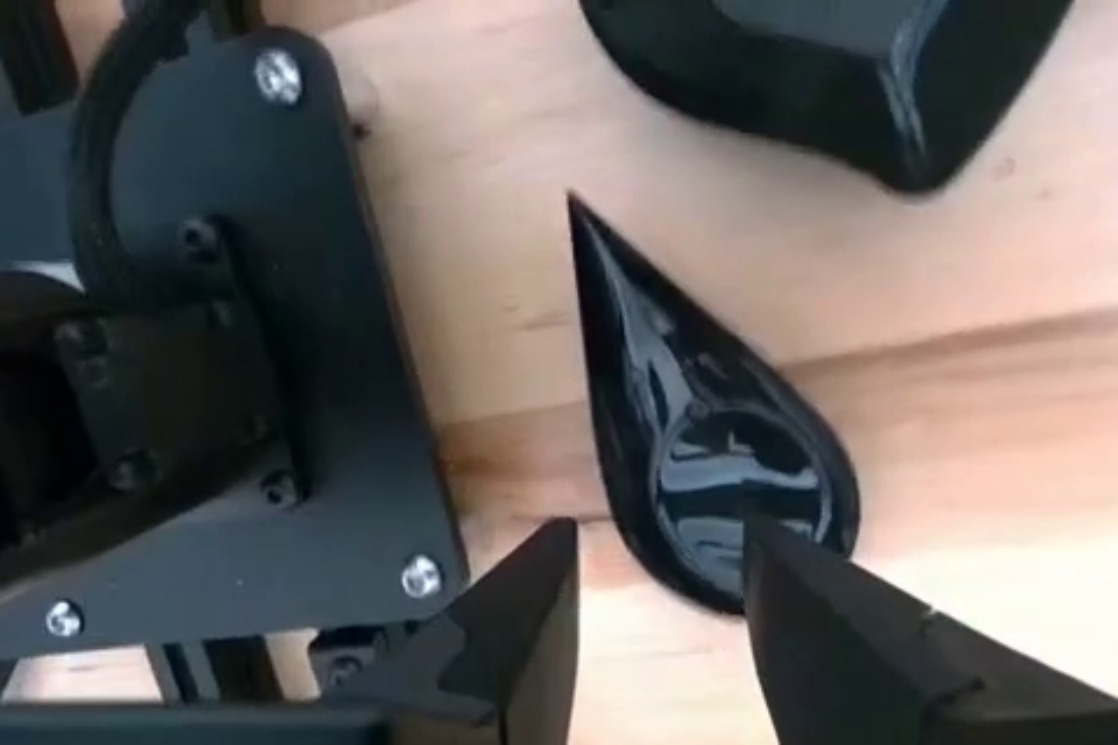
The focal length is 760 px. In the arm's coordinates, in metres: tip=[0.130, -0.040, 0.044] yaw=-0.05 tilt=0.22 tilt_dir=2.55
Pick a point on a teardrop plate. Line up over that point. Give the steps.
Teardrop plate: pixel (713, 431)
Where the gripper would land: (692, 463)
Offset right in the picture ≈ 0.004 m
Offset up in the picture ≈ 0.007 m
Picture right, in the arm's axes = (cos(yaw), sin(yaw)) = (cos(-0.05), sin(-0.05)) = (0.999, -0.050)
Picture up, in the arm's axes = (-sin(yaw), cos(yaw)) = (0.050, 0.999)
Move = offset right * picture right + offset up * picture up = 0.004 * (0.999, -0.050) + 0.007 * (0.050, 0.999) = (0.004, 0.007) m
Target = tip + move = (0.130, -0.040) + (0.004, 0.007) = (0.134, -0.033) m
Distance to move = sqrt(0.004^2 + 0.007^2) = 0.008 m
Already lined up (within 0.02 m)? 0.008 < 0.02, so yes
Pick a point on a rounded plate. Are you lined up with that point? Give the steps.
Rounded plate: pixel (837, 75)
Where the gripper would land: (692, 463)
Offset right in the picture ≈ 0.022 m
Offset up in the picture ≈ 0.071 m
Picture right, in the arm's axes = (cos(yaw), sin(yaw)) = (cos(-0.05), sin(-0.05)) = (0.999, -0.050)
Picture up, in the arm's axes = (-sin(yaw), cos(yaw)) = (0.050, 0.999)
Move = offset right * picture right + offset up * picture up = 0.022 * (0.999, -0.050) + 0.071 * (0.050, 0.999) = (0.026, 0.070) m
Target = tip + move = (0.130, -0.040) + (0.026, 0.070) = (0.156, 0.030) m
Distance to move = sqrt(0.026^2 + 0.070^2) = 0.075 m
Lined up (within 0.02 m)? 0.075 >= 0.02, so no
